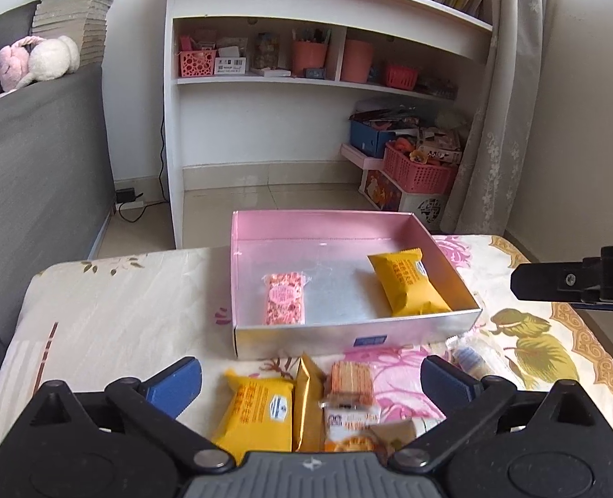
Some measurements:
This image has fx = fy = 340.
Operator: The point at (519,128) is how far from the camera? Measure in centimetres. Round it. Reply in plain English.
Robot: Looking through the camera, the point at (519,128) is about 82 centimetres away.
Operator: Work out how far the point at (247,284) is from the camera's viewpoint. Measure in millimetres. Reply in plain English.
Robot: The point at (247,284) sits 382 millimetres from the camera.
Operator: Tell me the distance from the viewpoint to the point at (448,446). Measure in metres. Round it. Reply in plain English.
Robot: Along the camera's viewing axis, the point at (448,446) is 0.06 metres out.
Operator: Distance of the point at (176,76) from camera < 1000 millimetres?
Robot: yes
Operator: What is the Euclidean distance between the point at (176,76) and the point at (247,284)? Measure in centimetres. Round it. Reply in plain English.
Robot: Going straight from the point at (176,76) to the point at (247,284) covers 73 centimetres.
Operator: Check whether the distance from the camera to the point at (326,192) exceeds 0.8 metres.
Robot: yes
